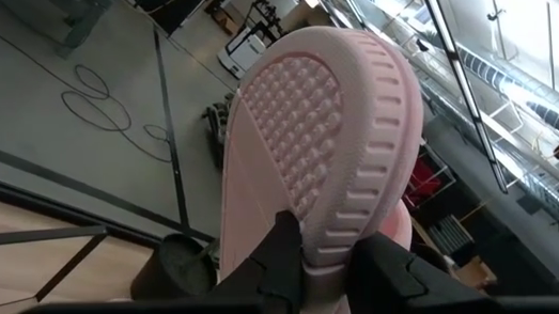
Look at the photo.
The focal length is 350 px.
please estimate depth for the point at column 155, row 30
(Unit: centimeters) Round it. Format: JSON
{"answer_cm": 469}

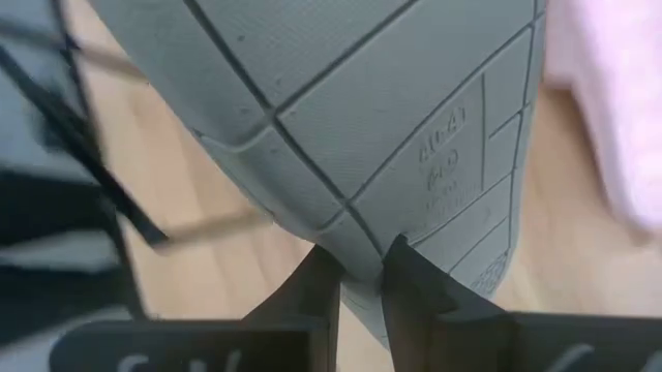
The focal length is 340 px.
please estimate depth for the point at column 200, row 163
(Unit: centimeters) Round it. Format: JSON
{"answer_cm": 38}

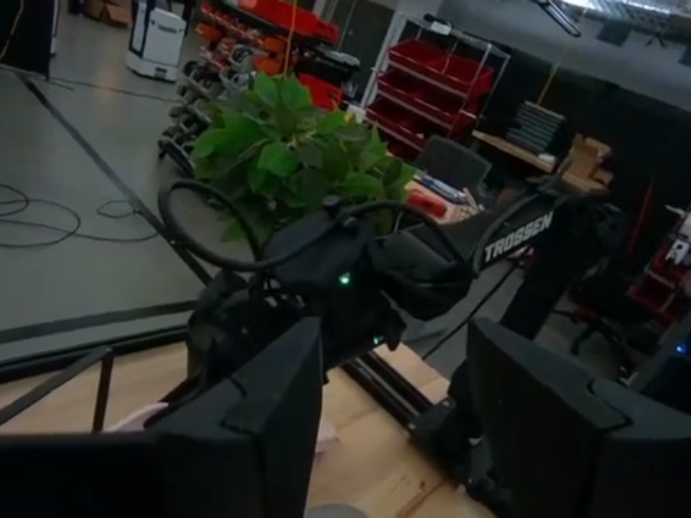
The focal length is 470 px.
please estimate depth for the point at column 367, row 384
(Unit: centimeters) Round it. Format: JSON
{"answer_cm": 80}

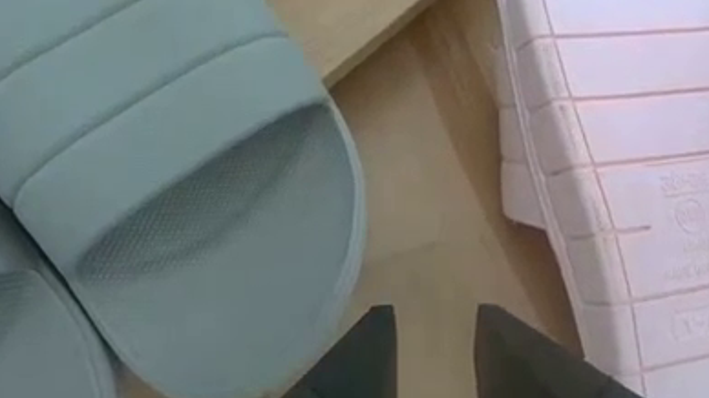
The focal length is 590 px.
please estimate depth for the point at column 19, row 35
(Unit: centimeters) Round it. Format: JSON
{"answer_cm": 16}

